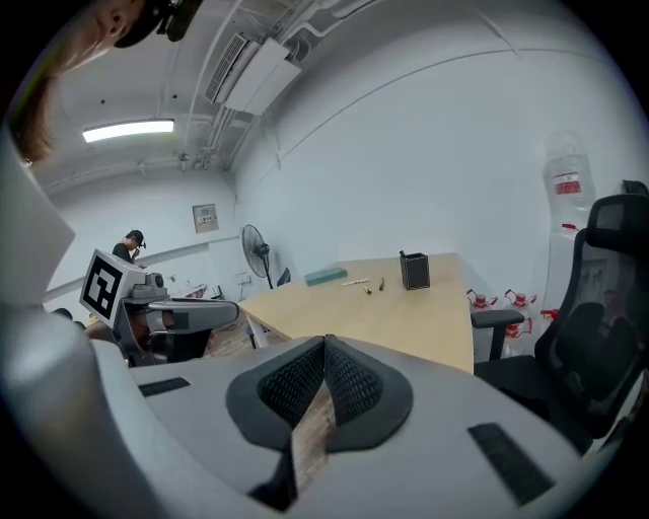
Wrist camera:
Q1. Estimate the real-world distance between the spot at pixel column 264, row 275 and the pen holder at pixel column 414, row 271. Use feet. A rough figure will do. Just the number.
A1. 7

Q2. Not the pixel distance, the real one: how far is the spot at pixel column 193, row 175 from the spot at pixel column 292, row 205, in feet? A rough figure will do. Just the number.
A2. 8

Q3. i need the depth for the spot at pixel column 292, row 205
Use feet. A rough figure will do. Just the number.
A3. 6

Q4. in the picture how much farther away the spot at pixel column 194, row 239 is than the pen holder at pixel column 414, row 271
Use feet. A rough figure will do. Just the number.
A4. 6

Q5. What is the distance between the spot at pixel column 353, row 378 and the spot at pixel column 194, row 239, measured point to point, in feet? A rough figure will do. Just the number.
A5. 11

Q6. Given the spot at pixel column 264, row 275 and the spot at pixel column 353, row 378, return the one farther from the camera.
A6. spot at pixel column 264, row 275

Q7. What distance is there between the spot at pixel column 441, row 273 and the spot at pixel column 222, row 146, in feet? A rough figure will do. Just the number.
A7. 11

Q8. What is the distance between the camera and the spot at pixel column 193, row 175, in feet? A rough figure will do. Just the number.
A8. 7

